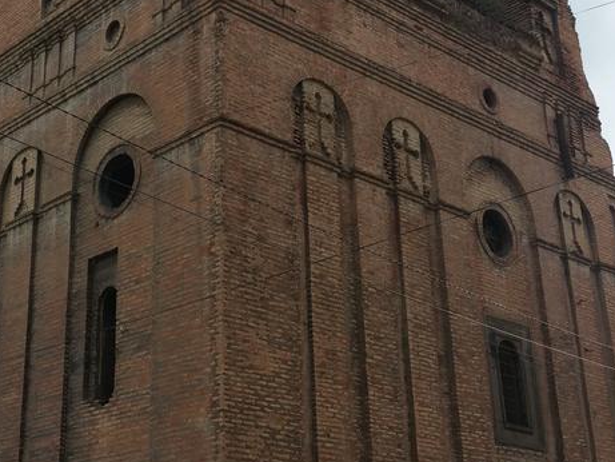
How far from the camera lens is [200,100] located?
493 inches

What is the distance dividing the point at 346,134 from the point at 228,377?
413 cm

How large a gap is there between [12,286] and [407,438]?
18.7 ft

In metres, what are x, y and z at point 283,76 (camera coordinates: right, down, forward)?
(-0.30, -1.91, 13.27)

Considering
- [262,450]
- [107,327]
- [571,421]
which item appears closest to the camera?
[262,450]

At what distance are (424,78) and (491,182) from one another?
1940 millimetres

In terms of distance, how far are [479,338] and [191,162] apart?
4.81 meters

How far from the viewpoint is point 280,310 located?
473 inches

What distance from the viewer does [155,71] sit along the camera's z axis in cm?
1336

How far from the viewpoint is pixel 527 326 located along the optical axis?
15.8 m

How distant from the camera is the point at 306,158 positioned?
13.0 meters

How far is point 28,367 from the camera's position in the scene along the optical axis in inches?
541

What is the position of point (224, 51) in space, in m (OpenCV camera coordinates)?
(-0.97, -2.12, 12.58)

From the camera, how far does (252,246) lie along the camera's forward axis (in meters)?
12.0

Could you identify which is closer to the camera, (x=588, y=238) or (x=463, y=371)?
(x=463, y=371)

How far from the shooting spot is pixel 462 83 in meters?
16.4

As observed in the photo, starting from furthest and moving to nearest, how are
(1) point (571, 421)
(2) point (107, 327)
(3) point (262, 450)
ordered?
(1) point (571, 421), (2) point (107, 327), (3) point (262, 450)

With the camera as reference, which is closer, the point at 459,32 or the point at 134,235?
the point at 134,235

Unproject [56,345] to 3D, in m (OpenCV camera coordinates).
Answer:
(-3.15, 1.44, 13.42)

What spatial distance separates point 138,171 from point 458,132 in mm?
5134

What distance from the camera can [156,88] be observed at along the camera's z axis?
522 inches

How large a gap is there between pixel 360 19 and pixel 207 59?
307cm

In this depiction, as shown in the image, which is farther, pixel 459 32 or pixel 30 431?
pixel 459 32
